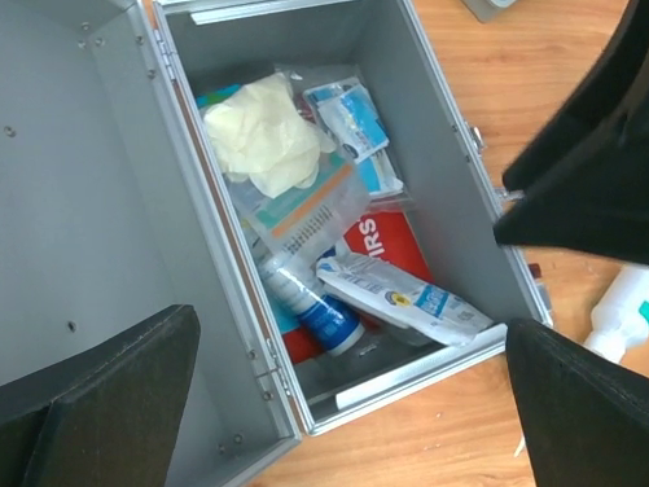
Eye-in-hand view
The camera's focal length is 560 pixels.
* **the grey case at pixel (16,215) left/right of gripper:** Left.
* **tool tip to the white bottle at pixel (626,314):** 0.365 meters.
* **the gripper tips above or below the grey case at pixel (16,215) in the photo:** Below.
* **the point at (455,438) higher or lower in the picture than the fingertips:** Lower.
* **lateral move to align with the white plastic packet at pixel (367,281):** Right: 0.008 meters.
